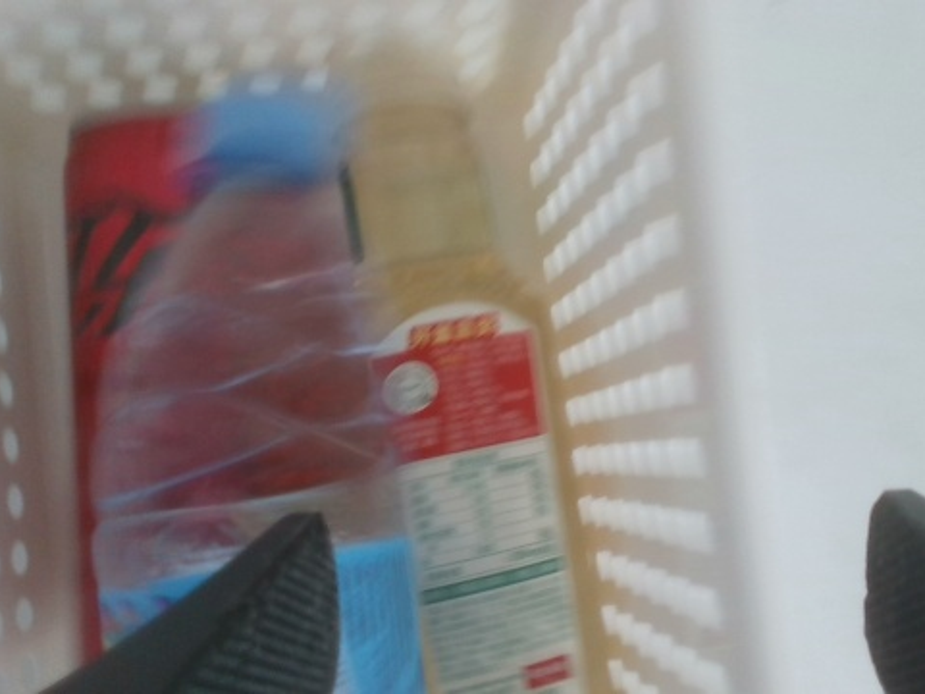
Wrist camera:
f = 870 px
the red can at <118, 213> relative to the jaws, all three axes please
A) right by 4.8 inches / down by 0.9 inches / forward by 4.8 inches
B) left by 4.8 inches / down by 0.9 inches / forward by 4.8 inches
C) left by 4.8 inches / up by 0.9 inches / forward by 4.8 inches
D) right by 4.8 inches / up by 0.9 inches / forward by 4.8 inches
C
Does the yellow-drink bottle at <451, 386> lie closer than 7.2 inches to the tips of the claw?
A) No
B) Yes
B
